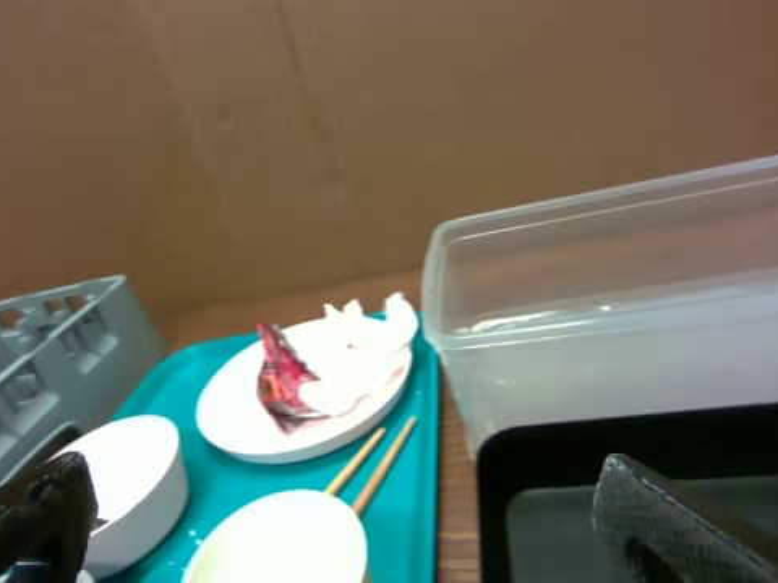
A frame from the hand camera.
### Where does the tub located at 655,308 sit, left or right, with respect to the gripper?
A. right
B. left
A

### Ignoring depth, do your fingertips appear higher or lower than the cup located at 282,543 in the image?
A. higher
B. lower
A

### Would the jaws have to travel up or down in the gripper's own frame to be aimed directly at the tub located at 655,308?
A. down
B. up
A

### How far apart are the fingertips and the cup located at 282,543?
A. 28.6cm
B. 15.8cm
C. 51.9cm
B

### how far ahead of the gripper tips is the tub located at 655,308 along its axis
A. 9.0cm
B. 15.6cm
B

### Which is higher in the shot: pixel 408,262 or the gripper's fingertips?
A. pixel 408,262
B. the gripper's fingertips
A

